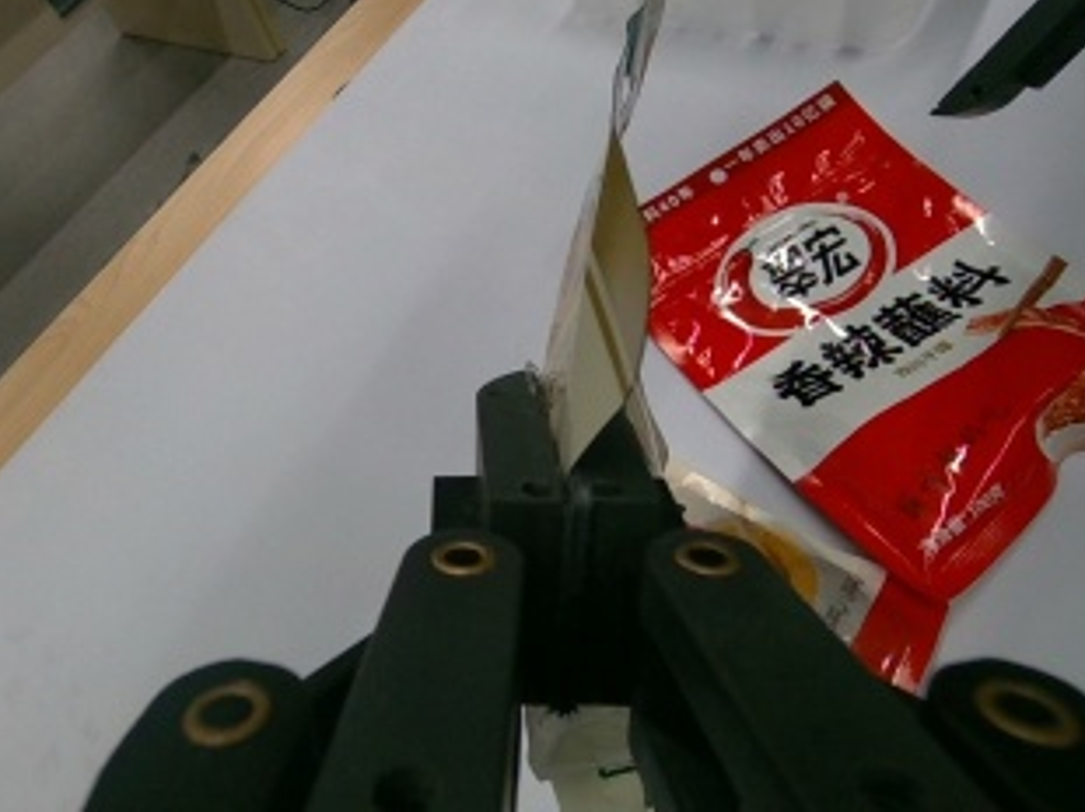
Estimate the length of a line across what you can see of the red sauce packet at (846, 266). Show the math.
Actual size ~ 20.3 cm
Edge pixels: (729, 153), (1056, 469)
Size in pixels = sqrt((1056 - 729)**2 + (469 - 153)**2) = 455 px
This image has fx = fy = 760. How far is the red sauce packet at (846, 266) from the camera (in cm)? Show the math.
Distance from the camera = focal length * actual size / size in pixels = 760 * 20.3 / 455 = 33.9 cm
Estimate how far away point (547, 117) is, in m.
0.467
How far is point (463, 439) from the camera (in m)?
0.360
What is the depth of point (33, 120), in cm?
184.8
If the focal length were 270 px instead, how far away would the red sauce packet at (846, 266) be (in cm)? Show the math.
Distance from the camera = focal length * actual size / size in pixels = 270 * 20.3 / 455 = 12.0 cm
